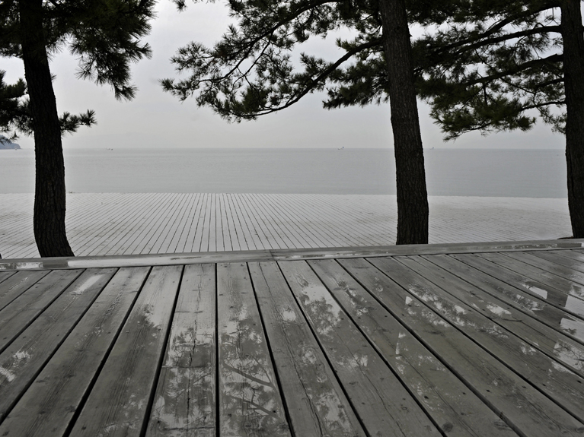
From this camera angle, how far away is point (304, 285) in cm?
233

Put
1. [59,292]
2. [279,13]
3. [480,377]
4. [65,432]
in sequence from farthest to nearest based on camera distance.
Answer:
[279,13] > [59,292] > [480,377] > [65,432]

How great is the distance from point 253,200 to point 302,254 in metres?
11.3

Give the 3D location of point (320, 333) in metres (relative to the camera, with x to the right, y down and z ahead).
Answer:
(0.10, 0.39, 1.76)

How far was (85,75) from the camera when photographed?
554cm

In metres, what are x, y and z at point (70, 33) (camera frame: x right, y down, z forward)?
(-2.03, -1.70, 4.85)

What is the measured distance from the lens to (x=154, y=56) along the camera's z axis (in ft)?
18.5

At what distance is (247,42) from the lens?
6763 millimetres

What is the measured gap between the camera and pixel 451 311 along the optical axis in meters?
1.98

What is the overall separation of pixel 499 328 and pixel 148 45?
495 centimetres

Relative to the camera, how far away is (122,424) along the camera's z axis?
1.21 meters

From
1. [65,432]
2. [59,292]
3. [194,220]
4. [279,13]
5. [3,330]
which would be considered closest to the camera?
[65,432]

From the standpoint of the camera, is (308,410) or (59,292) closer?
(308,410)

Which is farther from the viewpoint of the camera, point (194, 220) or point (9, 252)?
point (194, 220)

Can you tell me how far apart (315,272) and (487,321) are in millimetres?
910

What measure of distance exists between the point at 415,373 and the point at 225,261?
1489 mm

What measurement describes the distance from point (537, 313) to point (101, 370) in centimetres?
154

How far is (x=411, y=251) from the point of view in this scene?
2.94 m

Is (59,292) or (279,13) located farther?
(279,13)

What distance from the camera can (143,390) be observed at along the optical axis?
1.37m

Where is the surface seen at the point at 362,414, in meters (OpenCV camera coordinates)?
(0.17, 0.47, 1.23)

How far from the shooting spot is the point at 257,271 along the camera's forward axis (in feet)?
8.43

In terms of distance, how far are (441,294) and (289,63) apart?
5212 mm
